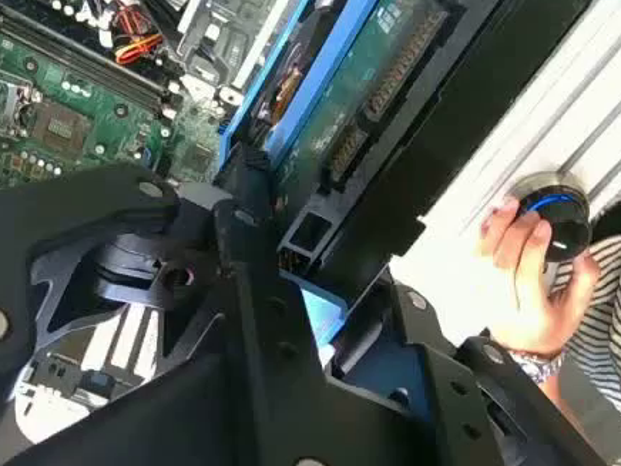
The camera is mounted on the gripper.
viewer distance to the disk seen at (400,84) ... 4.2 in.
depth reading for pixel (348,309) ... 4.9 in.
greater camera distance (pixel (4,275), pixel (70,158)) ... Pixel (70,158).
camera-nearest of pixel (227,76) and pixel (406,57) ... Pixel (406,57).
